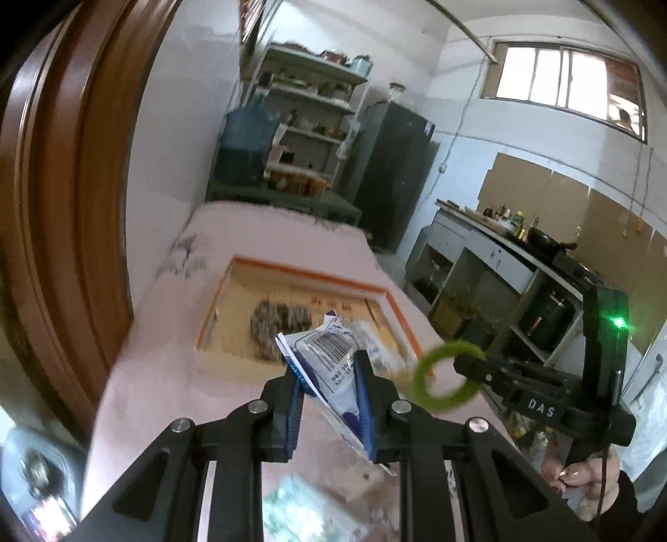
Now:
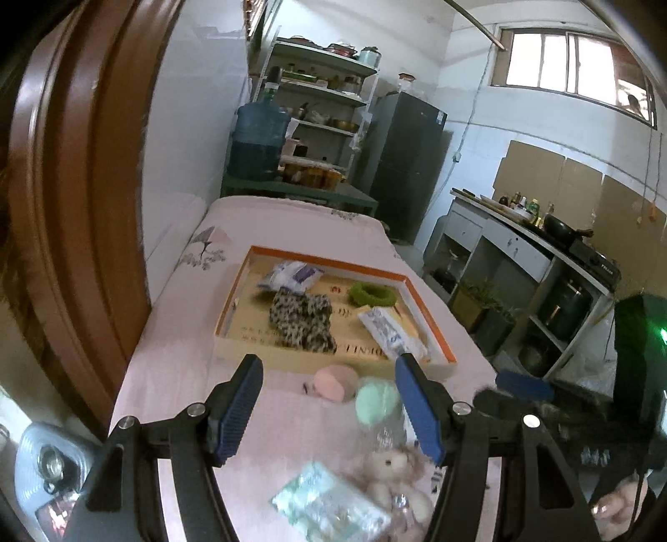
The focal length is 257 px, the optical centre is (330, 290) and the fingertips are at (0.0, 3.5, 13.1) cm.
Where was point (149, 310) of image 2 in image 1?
[130, 319]
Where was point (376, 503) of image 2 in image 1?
[354, 515]
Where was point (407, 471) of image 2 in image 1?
[384, 485]
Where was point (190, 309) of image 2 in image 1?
[172, 319]
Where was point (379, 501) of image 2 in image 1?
[357, 513]
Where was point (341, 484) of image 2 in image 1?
[320, 496]
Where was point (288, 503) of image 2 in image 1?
[268, 515]
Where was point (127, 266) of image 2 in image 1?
[110, 273]
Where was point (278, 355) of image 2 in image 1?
[257, 368]
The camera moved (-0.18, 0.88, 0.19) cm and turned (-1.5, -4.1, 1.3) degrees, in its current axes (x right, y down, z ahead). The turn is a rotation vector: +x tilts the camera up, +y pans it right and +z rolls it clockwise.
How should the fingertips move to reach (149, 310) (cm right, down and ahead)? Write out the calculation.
Match in image 1: (130, 319)
Lens distortion: too large to triangulate
Depth ≈ 26.5 cm
Right of the camera ≈ -23.1 cm
Down from the camera ≈ 2.5 cm
Offset = (right, down, depth) − fingertips = (-23.1, 2.5, 26.5) − (0.0, 3.5, 13.1) = (-23.1, -1.0, 13.4) cm
Would closing now pinch that exact spot? no
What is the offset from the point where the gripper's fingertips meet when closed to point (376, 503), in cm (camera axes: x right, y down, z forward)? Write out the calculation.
Match in image 1: (354, 515)
Lens distortion: too large to triangulate
Depth ≈ 12.0 cm
Right of the camera ≈ 2.9 cm
Down from the camera ≈ 13.5 cm
Offset = (right, down, depth) − fingertips = (2.9, 13.5, 12.0) − (0.0, 3.5, 13.1) = (2.9, 10.0, -1.1) cm
Would closing now pinch that exact spot? no
